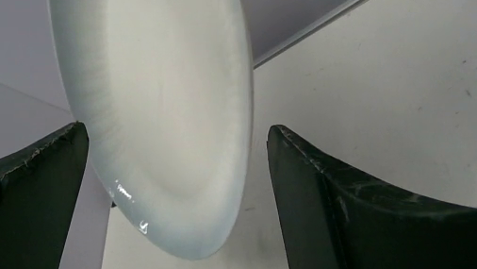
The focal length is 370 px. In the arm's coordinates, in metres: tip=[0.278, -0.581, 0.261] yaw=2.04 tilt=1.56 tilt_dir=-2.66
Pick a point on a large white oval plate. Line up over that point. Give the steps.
Large white oval plate: at (149, 24)
Spot straight below the gripper: (429, 248)
Error right in the image ≈ -0.053 m
Error up in the image ≈ 0.121 m
Image right, in the arm's axes = (cos(yaw), sin(yaw)) = (cos(2.04), sin(2.04)) = (-0.452, 0.892)
Image up, in the arm's axes = (-sin(yaw), cos(yaw)) = (-0.892, -0.452)
Move = error right × image right + error up × image up = -0.053 × (-0.452, 0.892) + 0.121 × (-0.892, -0.452) = (-0.084, -0.102) m
New position = tip + move = (0.278, -0.581) + (-0.084, -0.102) = (0.194, -0.683) m
Distance to move = √((-0.084)² + (-0.102)²) = 0.132 m
Lined up before the move (within 0.02 m)? 0.132 ≥ 0.02, so no
